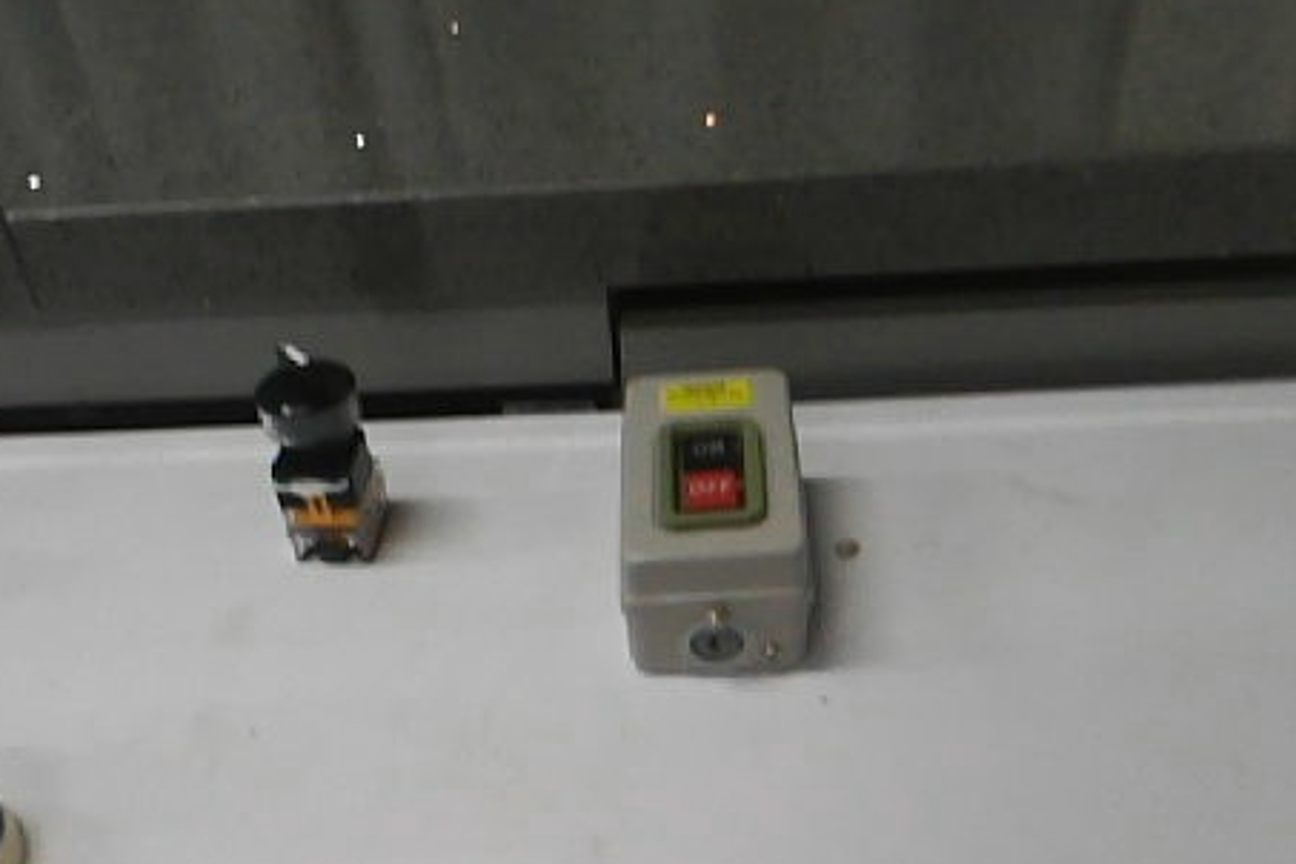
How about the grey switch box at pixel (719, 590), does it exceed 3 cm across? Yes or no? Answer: Yes.
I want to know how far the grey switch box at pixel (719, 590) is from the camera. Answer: 43.8 cm.
